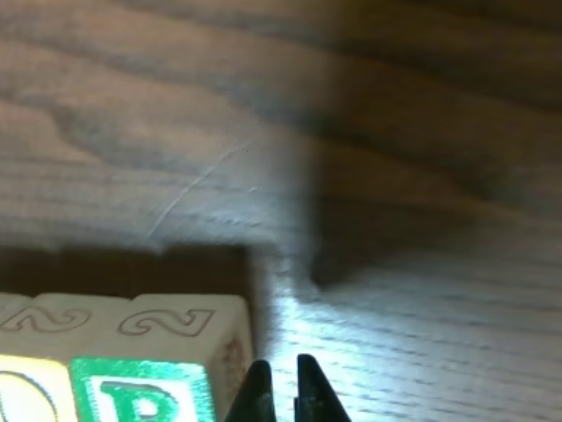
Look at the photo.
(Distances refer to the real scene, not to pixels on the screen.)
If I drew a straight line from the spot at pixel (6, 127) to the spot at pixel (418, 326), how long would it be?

Around 11.1 cm.

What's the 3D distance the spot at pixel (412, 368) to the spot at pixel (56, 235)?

Around 9.6 cm.

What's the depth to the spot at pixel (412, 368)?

Around 11.3 cm.

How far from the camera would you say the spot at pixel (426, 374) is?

Around 11.3 cm.

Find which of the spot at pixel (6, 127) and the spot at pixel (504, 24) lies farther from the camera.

The spot at pixel (6, 127).

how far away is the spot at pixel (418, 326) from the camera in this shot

Around 11.0 cm.

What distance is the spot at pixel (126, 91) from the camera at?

Around 10.9 cm.

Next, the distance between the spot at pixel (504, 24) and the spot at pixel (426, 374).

Around 7.8 cm.

